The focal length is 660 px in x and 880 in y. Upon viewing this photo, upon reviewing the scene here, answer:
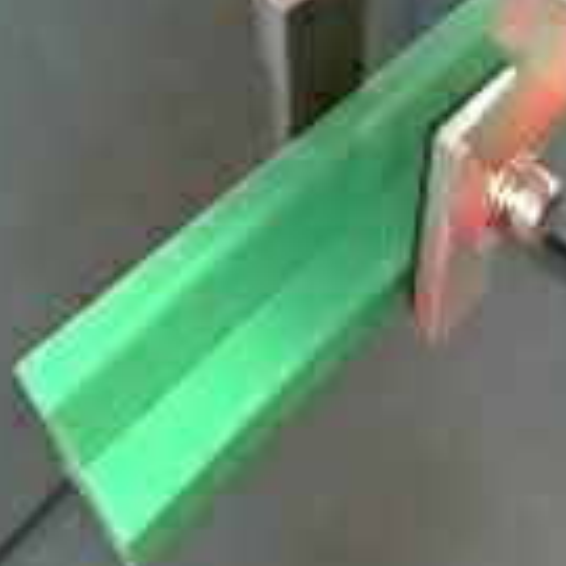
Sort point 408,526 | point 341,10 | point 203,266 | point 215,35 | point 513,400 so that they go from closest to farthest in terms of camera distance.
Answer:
point 203,266 → point 341,10 → point 408,526 → point 513,400 → point 215,35

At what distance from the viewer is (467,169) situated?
11.7cm

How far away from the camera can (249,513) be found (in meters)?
0.299

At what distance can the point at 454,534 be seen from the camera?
11.27 inches

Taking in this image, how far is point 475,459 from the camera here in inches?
11.99

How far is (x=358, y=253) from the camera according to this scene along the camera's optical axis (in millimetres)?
143

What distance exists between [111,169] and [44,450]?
0.335ft

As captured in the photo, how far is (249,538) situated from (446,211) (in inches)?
7.95

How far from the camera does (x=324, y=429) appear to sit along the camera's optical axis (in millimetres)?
318

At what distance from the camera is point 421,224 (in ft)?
0.433

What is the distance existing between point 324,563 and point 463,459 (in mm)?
77

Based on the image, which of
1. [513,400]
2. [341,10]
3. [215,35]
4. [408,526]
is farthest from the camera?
[215,35]

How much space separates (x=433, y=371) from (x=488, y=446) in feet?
0.134

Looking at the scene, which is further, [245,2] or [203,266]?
[245,2]

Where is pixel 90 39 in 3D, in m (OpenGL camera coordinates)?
(-0.088, 0.083, -0.317)

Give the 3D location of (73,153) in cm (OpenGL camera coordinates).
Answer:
(-9.5, 4.4, -31.2)

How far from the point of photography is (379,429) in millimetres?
316

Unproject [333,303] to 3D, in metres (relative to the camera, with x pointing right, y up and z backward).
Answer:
(0.011, -0.003, -0.136)

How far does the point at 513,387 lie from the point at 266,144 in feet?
0.531

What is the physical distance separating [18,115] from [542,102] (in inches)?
9.73

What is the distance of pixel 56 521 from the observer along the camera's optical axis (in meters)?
0.304

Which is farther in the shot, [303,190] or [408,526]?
[408,526]
